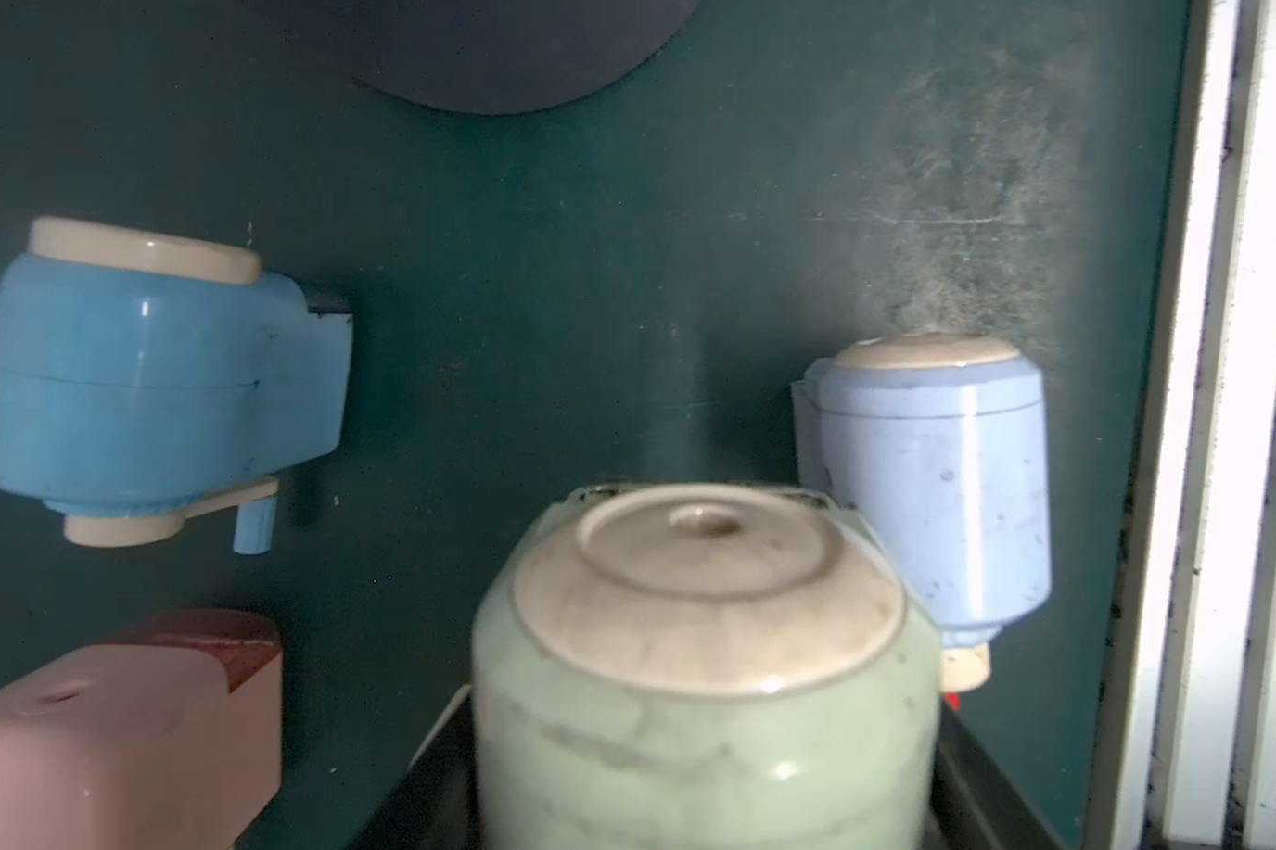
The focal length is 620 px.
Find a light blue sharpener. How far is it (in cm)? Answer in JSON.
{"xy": [167, 363], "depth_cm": 16.0}
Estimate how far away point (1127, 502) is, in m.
0.23
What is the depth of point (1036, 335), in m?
0.23
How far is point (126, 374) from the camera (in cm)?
15.5
